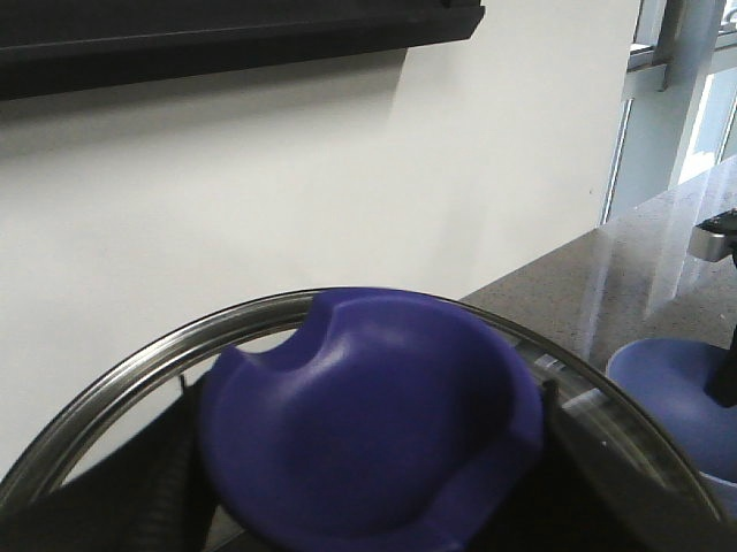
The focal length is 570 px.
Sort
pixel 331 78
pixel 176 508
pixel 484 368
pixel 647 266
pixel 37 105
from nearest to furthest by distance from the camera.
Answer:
pixel 176 508, pixel 484 368, pixel 37 105, pixel 331 78, pixel 647 266

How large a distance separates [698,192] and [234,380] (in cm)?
103.0

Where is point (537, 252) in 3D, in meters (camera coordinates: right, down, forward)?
(0.223, -0.001, 0.754)

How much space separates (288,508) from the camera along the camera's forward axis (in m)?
0.10

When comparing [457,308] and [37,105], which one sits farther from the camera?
[37,105]

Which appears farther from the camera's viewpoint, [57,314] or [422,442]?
[57,314]

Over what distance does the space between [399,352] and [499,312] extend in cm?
54.7

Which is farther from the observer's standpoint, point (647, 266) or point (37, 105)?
point (647, 266)

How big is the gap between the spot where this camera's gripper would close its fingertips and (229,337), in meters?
0.08

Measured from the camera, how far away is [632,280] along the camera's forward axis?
70.8cm

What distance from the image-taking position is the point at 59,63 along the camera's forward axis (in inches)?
9.91

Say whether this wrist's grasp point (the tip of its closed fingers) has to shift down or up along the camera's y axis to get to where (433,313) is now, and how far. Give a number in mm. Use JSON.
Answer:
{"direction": "up", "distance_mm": 20}

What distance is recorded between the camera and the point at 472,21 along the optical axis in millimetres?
418

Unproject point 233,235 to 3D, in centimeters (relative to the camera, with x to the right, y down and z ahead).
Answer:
(-10.2, -1.3, 42.6)

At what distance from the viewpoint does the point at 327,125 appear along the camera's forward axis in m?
0.45

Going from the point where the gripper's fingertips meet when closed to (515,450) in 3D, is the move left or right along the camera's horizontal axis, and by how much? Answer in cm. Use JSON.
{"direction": "right", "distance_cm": 2.5}

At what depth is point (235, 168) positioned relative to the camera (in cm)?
40.6

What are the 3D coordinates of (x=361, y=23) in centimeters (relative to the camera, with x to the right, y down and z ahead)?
(-0.5, -14.1, 35.1)

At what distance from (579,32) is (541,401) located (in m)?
0.61

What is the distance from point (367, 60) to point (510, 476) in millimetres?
400

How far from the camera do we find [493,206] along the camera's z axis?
25.31 inches

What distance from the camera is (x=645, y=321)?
631 mm

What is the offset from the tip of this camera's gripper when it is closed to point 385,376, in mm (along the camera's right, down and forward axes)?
(4, -8, 0)

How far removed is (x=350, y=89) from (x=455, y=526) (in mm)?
399

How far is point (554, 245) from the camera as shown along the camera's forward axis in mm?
778

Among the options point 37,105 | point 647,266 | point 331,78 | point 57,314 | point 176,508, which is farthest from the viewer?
point 647,266

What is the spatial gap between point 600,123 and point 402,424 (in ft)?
2.33
